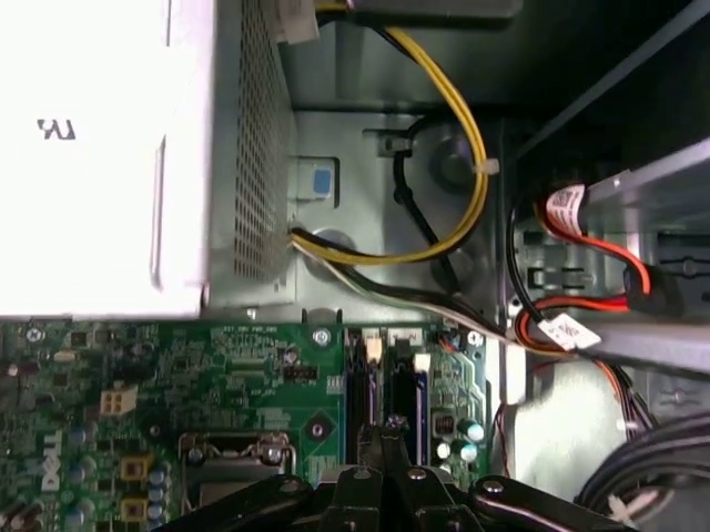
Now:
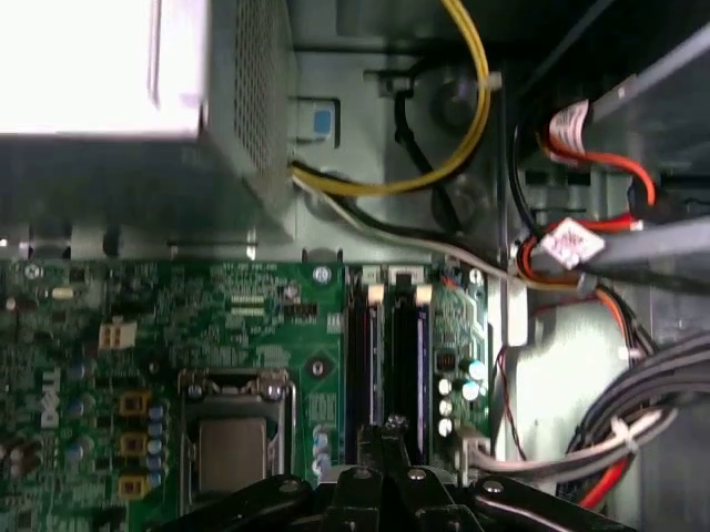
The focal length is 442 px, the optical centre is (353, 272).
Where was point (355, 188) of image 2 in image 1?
[356, 258]
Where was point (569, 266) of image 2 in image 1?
[566, 348]
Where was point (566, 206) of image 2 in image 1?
[564, 265]
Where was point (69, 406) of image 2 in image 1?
[70, 469]
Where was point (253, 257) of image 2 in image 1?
[253, 319]
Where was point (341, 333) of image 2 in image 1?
[340, 394]
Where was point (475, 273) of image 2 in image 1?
[473, 335]
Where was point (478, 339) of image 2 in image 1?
[476, 400]
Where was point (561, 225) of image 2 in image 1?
[557, 317]
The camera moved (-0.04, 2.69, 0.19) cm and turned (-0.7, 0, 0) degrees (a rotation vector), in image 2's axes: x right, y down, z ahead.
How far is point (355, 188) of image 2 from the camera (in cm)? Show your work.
Match in image 1: (356, 258)
Lens distortion: small
With the camera's turn undone = (356, 258) rotated by (0.7, 0, 0) degrees = (356, 253)
Disparity in y = 253 - 188 = 65 px
Pixels from centre = 253 - 272 = -19 px
Depth = (focal length * move down - pixels from centre * move ahead) / disparity = (442 * 2.69 - (-19) * 0.19) / 65 = (1188.98 - (-3.61)) / 65 = 1192.59 / 65 = 18.3 cm
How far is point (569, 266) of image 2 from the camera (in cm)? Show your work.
Match in image 1: (566, 348)
Lens distortion: small
With the camera's turn undone = (566, 348) rotated by (0.7, 0, 0) degrees = (566, 342)
Disparity in y = 342 - 266 = 76 px
Pixels from centre = 342 - 272 = 70 px
Depth = (focal length * move down - pixels from centre * move ahead) / disparity = (442 * 2.69 - 70 * 0.19) / 76 = (1188.98 - 13.3) / 76 = 1175.68 / 76 = 15.5 cm
